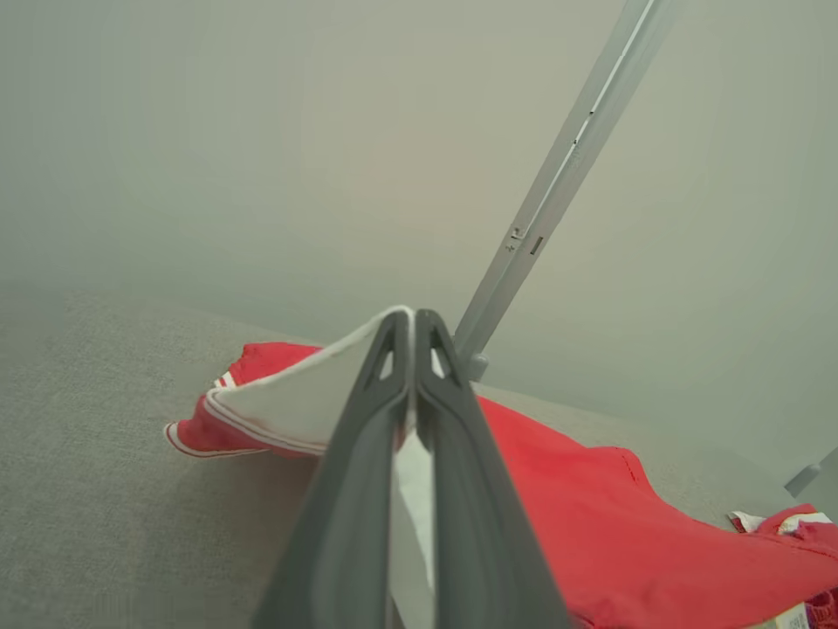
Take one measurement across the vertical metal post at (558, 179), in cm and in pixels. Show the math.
True span ≈ 7.2 cm
Endpoints: (539, 169), (577, 190)
Apparent span = sqrt((577 - 539)^2 + (190 - 169)^2) = 43 px
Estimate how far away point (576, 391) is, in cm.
89.4
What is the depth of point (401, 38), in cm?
55.5
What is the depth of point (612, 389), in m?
0.896
